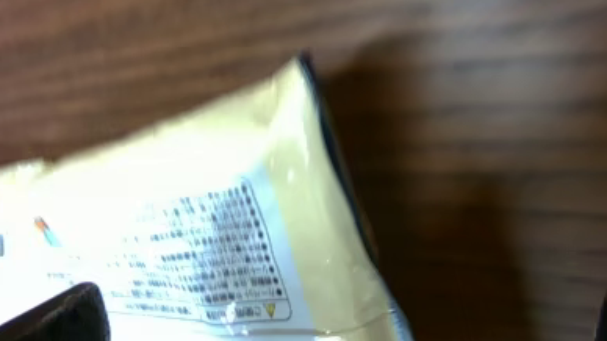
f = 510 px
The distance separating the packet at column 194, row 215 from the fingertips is 5.8 centimeters.
